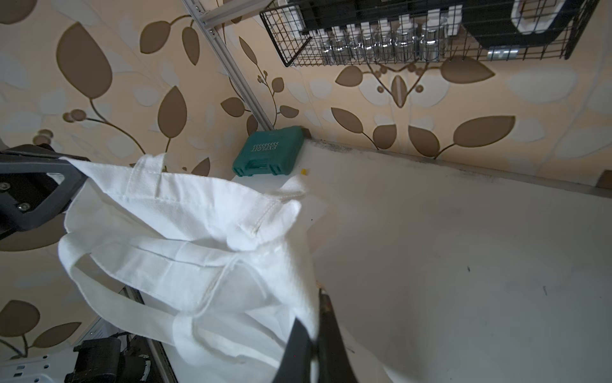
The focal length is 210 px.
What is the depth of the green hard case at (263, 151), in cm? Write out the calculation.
Physical span ≈ 24.4 cm
Opposite edges: (239, 152), (301, 150)
Span in the image = √((301 - 239)² + (152 - 150)²) = 62 px
Distance = focal length × physical span / span in the image = 210 × 24.4 / 62 = 82.6 cm
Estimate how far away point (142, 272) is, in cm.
17.9
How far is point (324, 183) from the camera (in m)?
0.643
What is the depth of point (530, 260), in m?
0.359
